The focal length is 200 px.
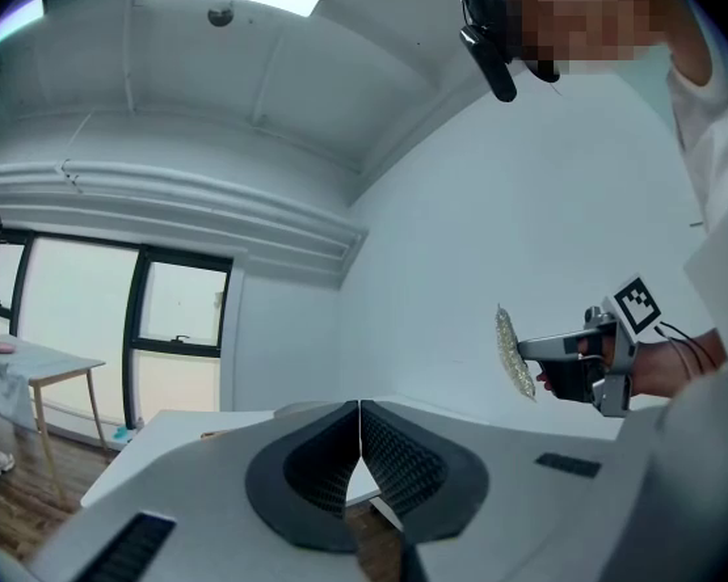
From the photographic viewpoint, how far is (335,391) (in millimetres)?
1748

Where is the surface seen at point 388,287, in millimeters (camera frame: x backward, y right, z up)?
(-1370, 173, 24)

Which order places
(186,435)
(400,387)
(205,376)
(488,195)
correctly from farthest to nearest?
(205,376)
(400,387)
(488,195)
(186,435)

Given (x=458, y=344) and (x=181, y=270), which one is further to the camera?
(x=181, y=270)

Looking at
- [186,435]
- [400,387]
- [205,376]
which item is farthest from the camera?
[205,376]

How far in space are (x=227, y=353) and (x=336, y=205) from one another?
1776 millimetres

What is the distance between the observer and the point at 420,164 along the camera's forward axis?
1.28 m

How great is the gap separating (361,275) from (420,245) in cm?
64.3

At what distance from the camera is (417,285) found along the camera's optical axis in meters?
1.16

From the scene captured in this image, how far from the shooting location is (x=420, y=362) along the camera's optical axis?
3.397 ft

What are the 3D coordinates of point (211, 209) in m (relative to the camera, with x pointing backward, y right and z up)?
(-1.269, -1.182, 0.665)

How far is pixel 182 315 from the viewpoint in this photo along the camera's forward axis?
1.38 meters

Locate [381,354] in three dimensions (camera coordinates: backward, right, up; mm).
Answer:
(-1319, 120, -437)

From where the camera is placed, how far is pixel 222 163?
1413mm

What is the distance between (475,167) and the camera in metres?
0.91

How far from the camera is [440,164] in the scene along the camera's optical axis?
3.705ft

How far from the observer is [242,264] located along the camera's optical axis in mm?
1512

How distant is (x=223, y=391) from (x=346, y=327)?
1175 mm

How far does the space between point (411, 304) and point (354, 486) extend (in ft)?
3.17

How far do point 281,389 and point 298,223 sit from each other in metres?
1.44

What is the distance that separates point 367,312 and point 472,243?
0.90 metres

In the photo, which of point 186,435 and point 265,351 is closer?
point 186,435

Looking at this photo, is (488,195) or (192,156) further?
(192,156)
